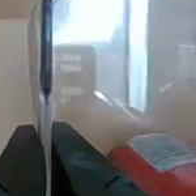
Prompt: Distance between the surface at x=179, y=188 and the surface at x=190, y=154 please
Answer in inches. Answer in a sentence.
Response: The distance from the surface at x=179, y=188 to the surface at x=190, y=154 is 1.2 in.

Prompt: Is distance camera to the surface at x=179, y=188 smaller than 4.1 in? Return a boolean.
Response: False

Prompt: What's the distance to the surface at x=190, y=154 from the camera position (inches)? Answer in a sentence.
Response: Along the camera's viewing axis, the surface at x=190, y=154 is 8.1 in out.

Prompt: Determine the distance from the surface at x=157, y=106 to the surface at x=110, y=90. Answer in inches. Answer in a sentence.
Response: From the surface at x=157, y=106 to the surface at x=110, y=90 it is 1.0 in.

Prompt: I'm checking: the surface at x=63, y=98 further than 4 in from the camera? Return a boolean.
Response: True

